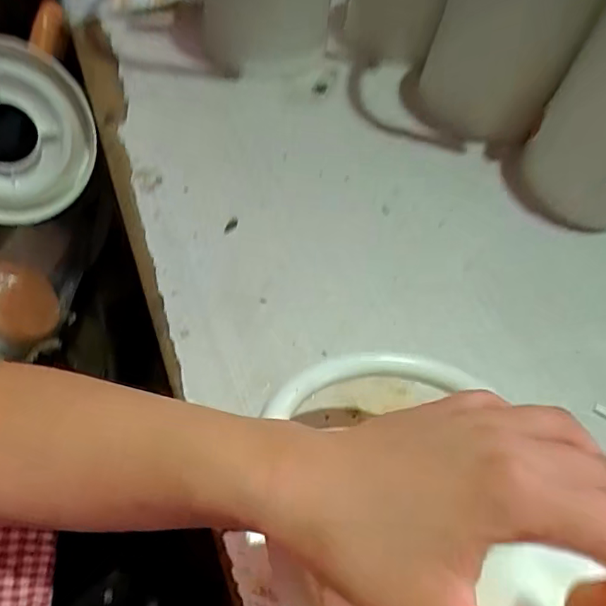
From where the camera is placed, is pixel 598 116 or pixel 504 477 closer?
pixel 504 477

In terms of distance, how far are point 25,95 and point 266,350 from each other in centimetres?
35.5

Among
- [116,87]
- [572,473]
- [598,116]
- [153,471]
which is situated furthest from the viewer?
[116,87]

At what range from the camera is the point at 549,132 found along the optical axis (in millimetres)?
588

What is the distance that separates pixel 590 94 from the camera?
1.806 feet

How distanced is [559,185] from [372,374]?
349 mm

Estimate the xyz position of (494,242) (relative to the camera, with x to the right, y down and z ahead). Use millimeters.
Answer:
(205, -64, 603)

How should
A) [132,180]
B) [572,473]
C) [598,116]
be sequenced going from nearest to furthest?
[572,473], [598,116], [132,180]

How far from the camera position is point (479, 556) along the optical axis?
199mm

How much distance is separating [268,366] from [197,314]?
8.3cm

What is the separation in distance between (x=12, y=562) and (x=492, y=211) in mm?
556

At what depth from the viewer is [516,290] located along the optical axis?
584mm

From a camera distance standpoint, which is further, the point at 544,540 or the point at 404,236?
the point at 404,236

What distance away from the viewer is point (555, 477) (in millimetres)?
211

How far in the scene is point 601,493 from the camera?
0.699 feet

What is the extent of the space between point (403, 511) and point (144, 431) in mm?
127

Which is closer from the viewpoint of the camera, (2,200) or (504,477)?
(504,477)

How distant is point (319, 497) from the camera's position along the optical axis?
0.698ft

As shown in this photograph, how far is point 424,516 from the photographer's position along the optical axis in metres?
0.202

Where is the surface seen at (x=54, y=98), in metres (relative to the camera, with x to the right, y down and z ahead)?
(-0.256, -0.210, 0.563)

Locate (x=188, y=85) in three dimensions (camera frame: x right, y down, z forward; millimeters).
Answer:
(-148, -278, 710)

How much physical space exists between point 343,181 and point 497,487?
0.497 metres

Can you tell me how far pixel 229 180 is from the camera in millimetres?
665
